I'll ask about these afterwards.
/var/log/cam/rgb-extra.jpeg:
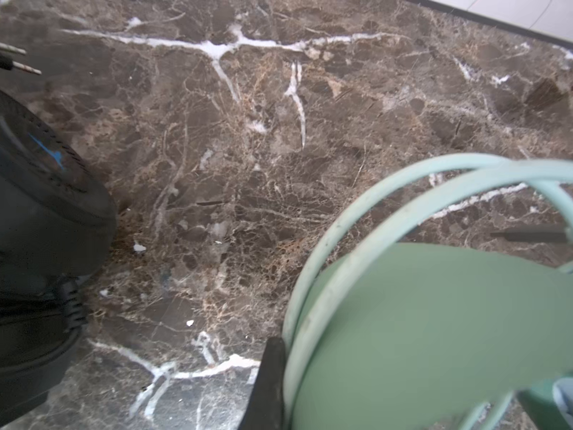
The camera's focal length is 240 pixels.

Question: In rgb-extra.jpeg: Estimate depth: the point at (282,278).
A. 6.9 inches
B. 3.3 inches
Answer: A

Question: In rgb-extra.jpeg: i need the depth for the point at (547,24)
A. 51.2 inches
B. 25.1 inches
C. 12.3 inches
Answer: C

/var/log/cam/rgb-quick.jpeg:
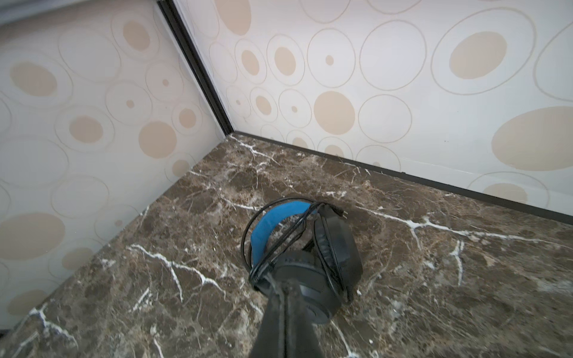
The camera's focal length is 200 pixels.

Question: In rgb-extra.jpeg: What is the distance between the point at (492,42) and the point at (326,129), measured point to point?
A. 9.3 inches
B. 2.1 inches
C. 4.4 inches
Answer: A

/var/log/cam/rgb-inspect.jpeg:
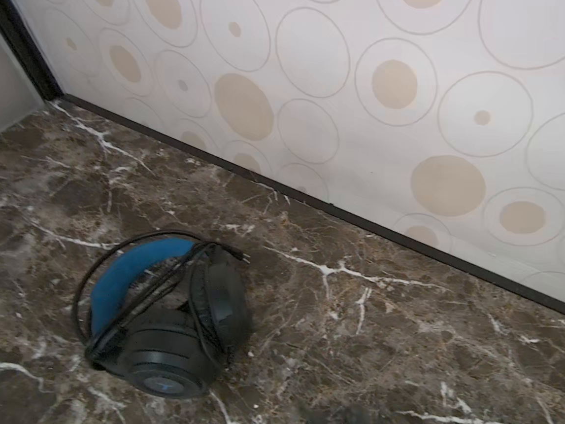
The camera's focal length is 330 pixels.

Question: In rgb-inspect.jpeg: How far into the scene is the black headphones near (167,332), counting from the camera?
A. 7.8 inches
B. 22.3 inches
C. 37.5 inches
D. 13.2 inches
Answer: D

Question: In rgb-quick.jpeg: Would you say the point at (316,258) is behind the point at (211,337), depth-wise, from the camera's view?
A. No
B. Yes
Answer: A

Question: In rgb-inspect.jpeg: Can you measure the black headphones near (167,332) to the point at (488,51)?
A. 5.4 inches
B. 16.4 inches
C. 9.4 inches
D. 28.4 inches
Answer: B

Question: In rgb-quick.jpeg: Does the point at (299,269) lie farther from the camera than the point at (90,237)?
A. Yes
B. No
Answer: B

